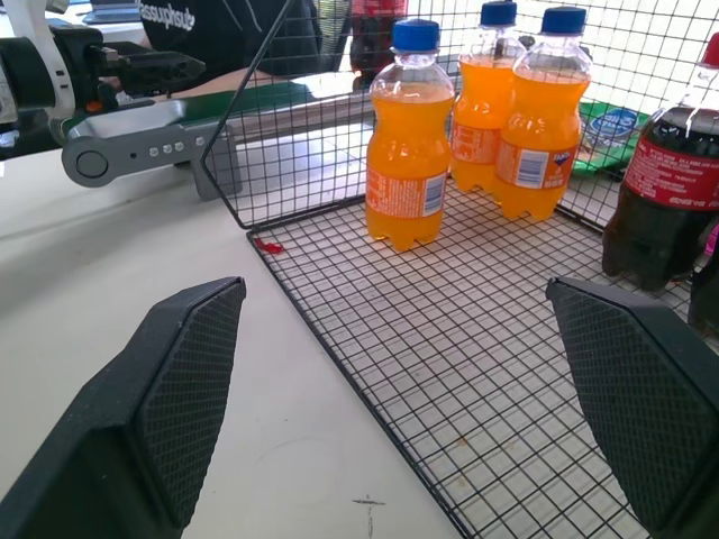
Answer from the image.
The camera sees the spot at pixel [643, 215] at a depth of 0.286 m.
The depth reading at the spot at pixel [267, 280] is 0.325 m.
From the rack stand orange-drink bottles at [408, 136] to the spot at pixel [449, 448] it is 0.198 m.
